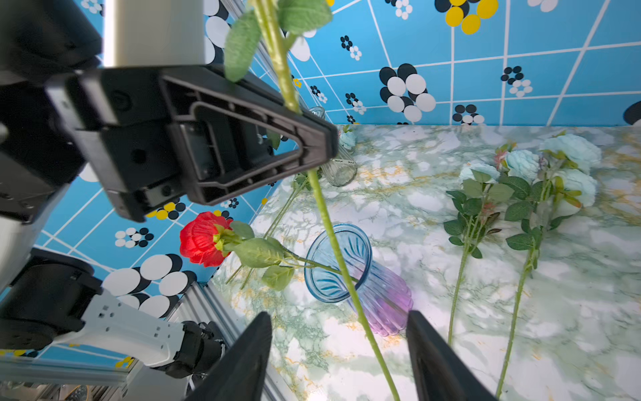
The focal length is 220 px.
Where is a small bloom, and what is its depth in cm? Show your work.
Position in the image: (521, 160)
Edge pixels: (517, 176), (527, 150)
Span in the image = sqrt((527 - 517)^2 + (176 - 150)^2) = 28 px
Real span: about 5.1 cm
Depth = focal length * real span / span in the image = 220 * 5.1 / 28 = 40.1 cm
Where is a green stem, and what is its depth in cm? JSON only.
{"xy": [532, 252], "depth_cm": 35.5}
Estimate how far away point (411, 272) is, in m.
0.449
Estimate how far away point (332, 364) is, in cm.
42.2
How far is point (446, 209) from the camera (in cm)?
48.9
